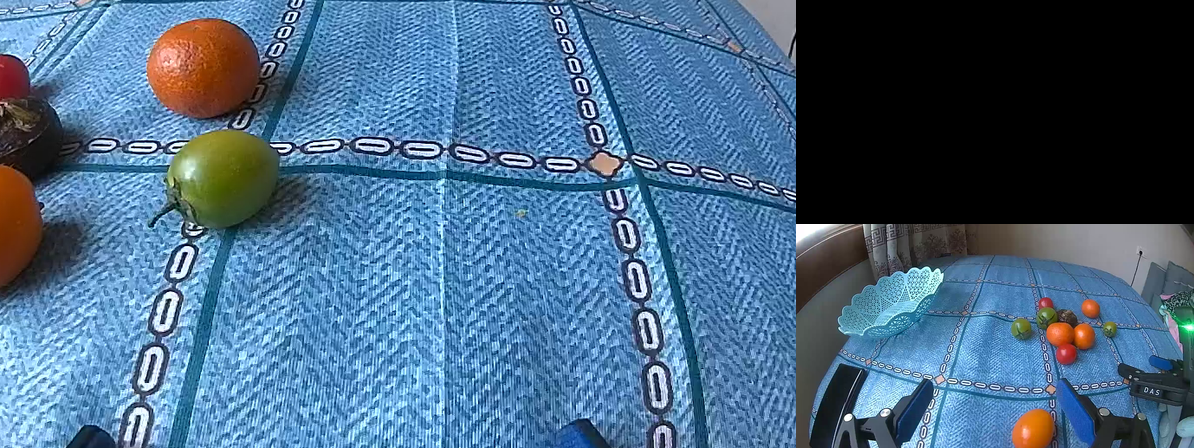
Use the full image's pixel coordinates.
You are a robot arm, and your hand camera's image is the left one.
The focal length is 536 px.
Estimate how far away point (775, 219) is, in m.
0.147
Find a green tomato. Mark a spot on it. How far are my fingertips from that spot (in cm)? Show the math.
Where the fingertips would meet: at (340, 424), depth ≈ 12.9 cm
Green tomato: at (224, 178), depth ≈ 13.6 cm
Forward = object depth - fingertip depth = 13.6 - 12.9 = 0.7 cm
Right of the fingertips ≈ -3.0 cm
Down from the fingertips ≈ -6.2 cm
Straight-line distance = √(forward² + right² + down²) = √(0.7² + (-3.0)² + (-6.2)²) = 6.9 cm
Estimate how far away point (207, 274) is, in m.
0.141
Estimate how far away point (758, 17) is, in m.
0.862
